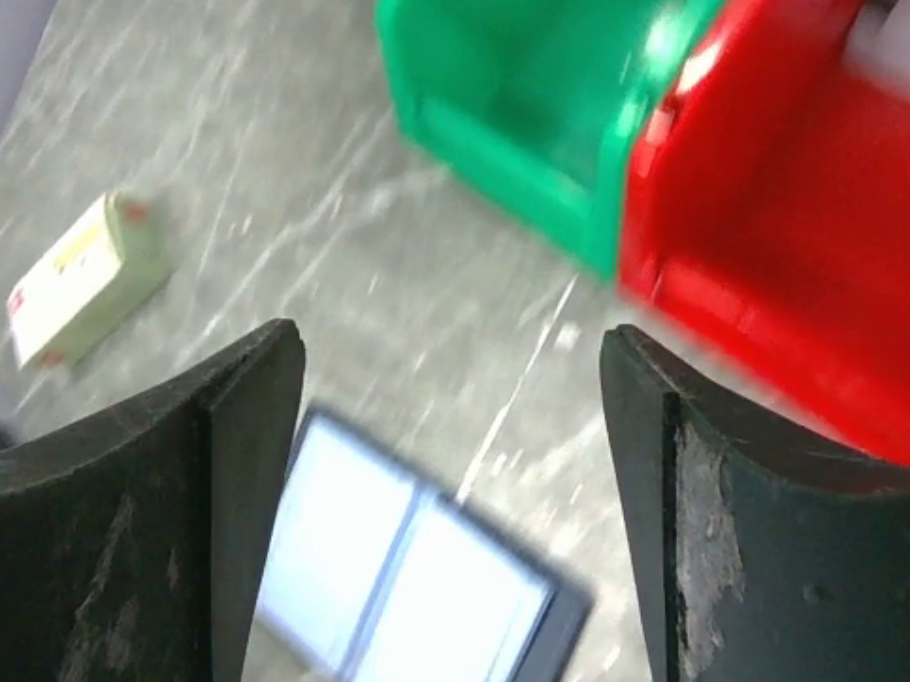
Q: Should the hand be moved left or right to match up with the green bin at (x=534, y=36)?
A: Right
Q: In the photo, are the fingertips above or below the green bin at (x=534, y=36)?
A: Below
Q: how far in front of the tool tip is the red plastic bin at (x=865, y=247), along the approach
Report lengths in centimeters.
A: 7.2 cm
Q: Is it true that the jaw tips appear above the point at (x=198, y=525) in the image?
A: Yes
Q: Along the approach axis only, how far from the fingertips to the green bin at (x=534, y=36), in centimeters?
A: 19.0 cm
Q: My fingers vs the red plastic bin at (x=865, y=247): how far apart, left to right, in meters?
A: Right by 0.130 m
